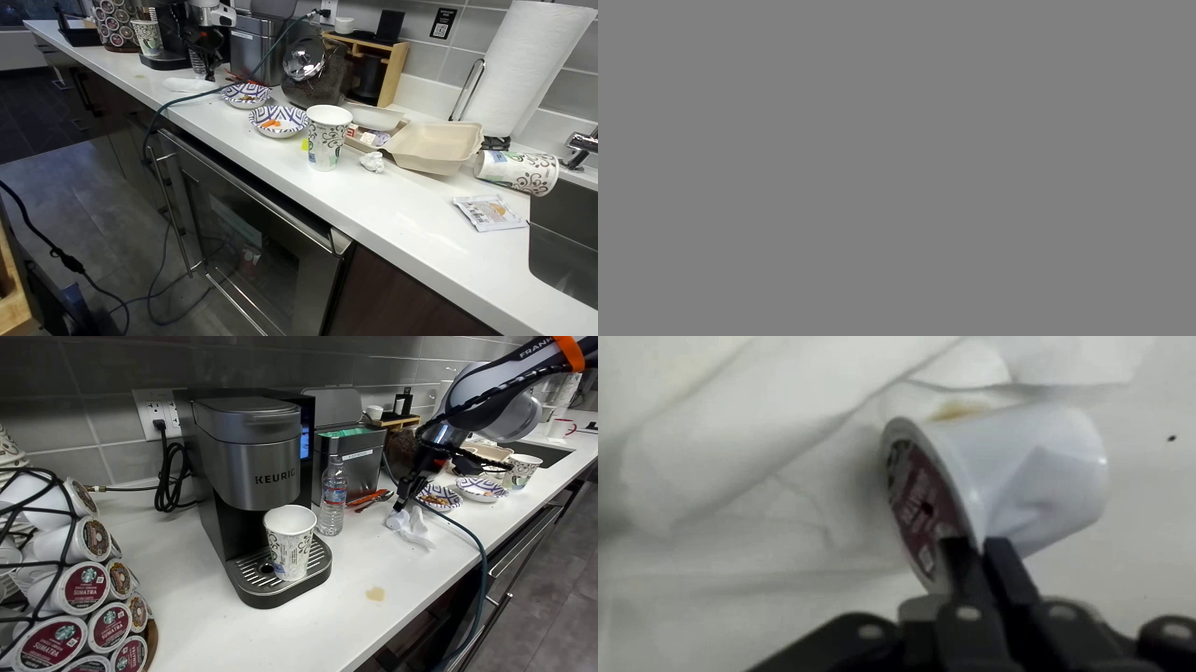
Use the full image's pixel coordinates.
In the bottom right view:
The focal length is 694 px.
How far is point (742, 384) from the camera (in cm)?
14.7
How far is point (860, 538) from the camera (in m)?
0.211
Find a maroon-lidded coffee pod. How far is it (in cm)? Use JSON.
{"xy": [1035, 473], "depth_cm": 16.5}
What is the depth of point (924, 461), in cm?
17.4
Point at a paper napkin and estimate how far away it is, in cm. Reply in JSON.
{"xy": [841, 368], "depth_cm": 14.4}
